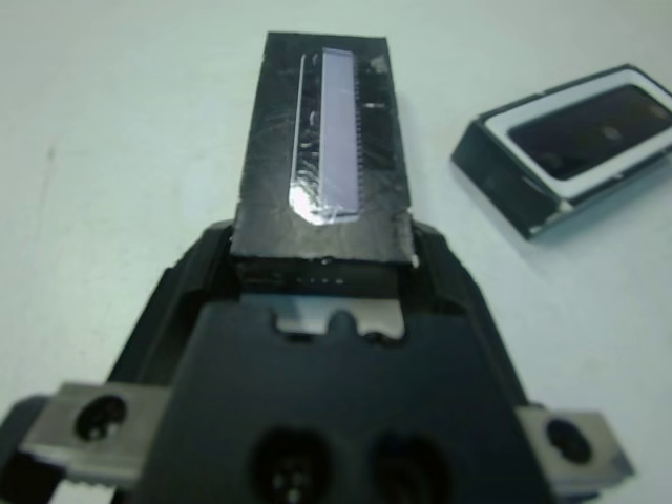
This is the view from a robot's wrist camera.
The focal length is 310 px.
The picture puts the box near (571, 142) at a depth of 11.9 centimetres.
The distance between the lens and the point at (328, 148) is 10.6 centimetres.
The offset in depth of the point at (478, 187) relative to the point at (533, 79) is -3.7 centimetres.
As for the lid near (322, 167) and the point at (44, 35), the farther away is the point at (44, 35).
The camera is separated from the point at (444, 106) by 15.7 centimetres.
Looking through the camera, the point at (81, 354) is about 10.1 centimetres away.
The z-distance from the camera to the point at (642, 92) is 13.5 centimetres.
